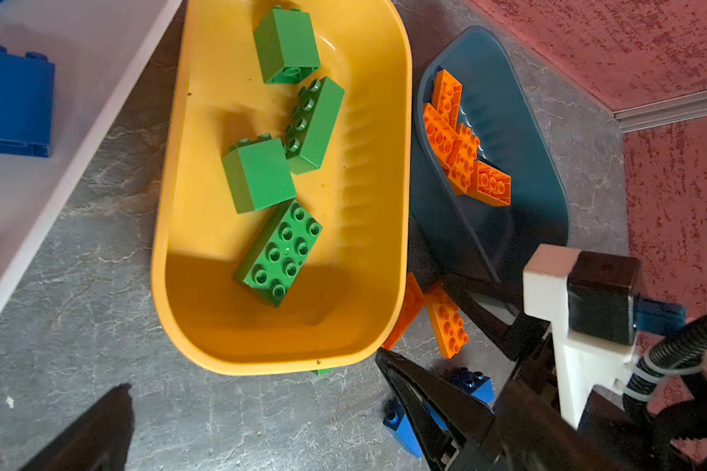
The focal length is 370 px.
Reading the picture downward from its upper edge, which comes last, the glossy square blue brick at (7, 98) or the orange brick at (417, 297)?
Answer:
the orange brick
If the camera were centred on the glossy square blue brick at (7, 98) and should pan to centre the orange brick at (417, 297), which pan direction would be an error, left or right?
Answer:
left
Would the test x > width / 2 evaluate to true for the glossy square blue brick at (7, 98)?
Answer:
no
